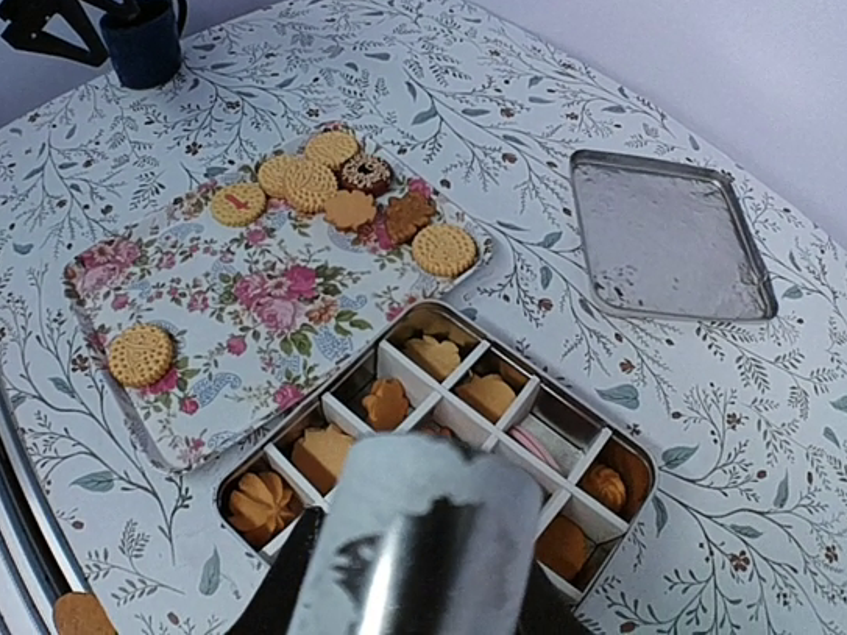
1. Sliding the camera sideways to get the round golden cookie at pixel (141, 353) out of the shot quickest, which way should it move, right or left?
right
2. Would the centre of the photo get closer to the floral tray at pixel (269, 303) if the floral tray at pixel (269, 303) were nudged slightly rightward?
yes
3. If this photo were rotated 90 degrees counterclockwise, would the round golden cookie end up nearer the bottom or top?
bottom
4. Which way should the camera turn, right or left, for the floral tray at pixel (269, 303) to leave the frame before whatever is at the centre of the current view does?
right
